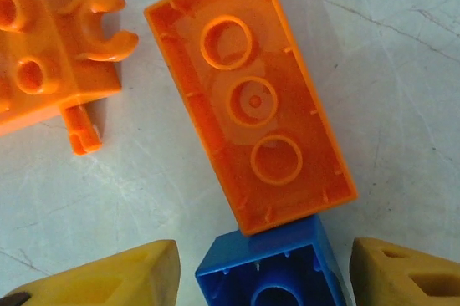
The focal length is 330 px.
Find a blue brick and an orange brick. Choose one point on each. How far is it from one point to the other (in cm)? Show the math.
Blue brick: at (273, 281), depth ≈ 8.0 cm
Orange brick: at (222, 33), depth ≈ 8.4 cm
Gap across the image ≈ 6.3 cm
Depth gap = 8.4 - 8.0 = 0.4 cm
Total distance = √(gap across the image² + depth gap²) = √(6.3² + 0.4²) = 6.3 cm
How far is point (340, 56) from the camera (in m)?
0.09
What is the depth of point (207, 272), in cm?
8.0
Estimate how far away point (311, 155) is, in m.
0.08
